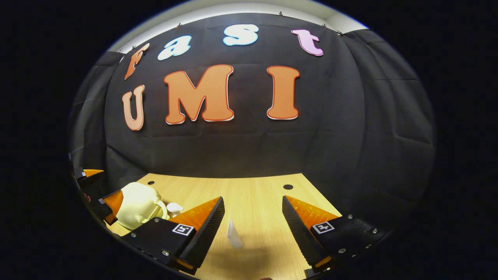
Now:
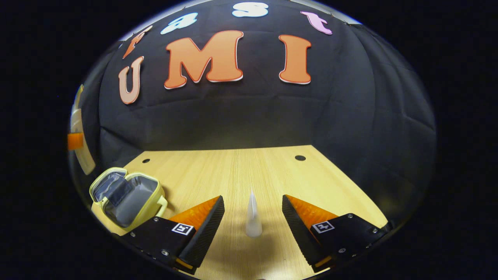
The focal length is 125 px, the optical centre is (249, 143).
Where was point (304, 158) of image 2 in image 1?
[292, 186]
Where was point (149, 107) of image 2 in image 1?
[154, 137]
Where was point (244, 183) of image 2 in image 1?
[234, 209]
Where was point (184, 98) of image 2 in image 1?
[183, 133]
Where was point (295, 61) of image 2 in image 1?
[282, 96]
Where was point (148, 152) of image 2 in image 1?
[152, 175]
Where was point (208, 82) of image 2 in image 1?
[204, 121]
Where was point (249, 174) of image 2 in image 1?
[240, 201]
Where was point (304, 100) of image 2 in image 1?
[292, 134]
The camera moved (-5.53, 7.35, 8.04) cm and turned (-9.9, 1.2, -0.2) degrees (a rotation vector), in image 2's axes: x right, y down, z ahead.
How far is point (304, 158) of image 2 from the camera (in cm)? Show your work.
Same point in image 1: (292, 186)
Lens distortion: too large to triangulate
Depth by eye ≈ 56.1 cm
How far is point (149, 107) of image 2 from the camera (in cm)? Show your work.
Same point in image 1: (154, 137)
Lens distortion: too large to triangulate
Depth by eye ≈ 46.3 cm
